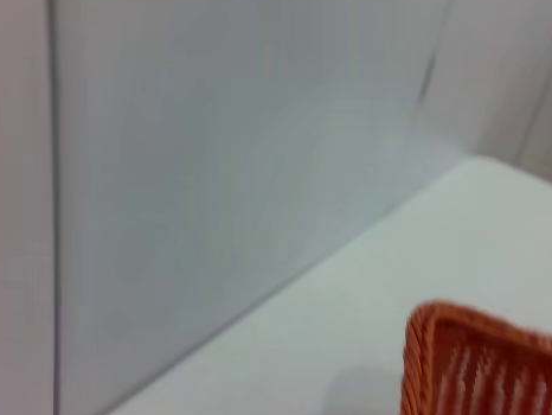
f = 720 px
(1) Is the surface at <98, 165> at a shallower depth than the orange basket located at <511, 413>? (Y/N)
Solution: Y
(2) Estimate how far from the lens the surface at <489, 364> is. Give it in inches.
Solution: approximately 17.9 inches
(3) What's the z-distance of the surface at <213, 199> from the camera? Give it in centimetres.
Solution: approximately 44.7 centimetres
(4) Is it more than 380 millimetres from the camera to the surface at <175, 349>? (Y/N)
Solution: Y
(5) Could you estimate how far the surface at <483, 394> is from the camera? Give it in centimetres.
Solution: approximately 45.9 centimetres
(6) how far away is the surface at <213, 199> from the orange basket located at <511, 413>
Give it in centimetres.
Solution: approximately 22.8 centimetres
